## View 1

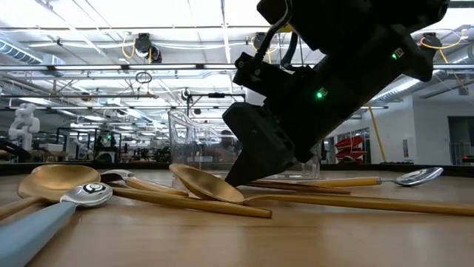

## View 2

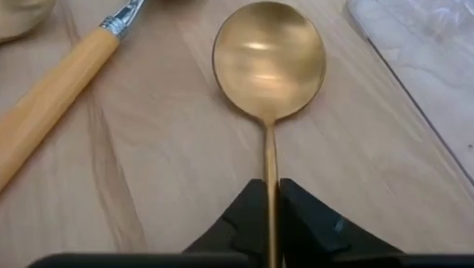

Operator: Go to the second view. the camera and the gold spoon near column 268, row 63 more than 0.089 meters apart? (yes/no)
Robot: yes
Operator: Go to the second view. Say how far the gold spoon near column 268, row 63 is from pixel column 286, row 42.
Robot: 0.011 meters
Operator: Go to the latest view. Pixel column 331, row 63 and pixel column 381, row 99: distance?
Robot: 0.024 meters
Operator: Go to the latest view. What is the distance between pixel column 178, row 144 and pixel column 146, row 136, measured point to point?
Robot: 0.011 meters
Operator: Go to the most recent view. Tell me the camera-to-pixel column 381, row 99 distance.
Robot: 0.112 meters
